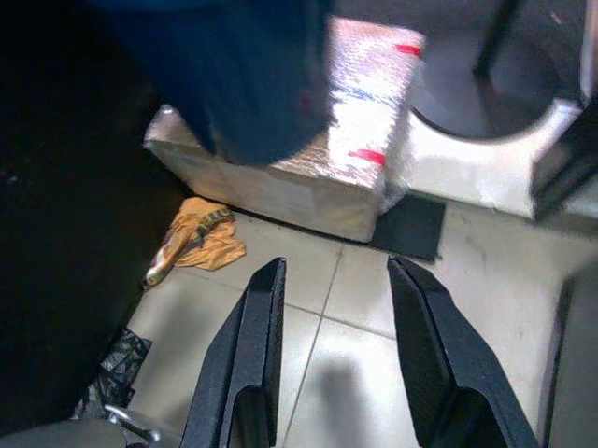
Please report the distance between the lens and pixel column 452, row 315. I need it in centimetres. 8.2 cm
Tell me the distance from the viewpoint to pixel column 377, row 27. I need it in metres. 0.642 m
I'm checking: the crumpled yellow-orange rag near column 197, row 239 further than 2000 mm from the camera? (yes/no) No
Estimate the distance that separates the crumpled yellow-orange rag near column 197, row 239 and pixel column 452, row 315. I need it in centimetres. 75.0 cm
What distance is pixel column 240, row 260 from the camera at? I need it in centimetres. 79.1 cm
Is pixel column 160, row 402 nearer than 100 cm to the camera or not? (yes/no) Yes
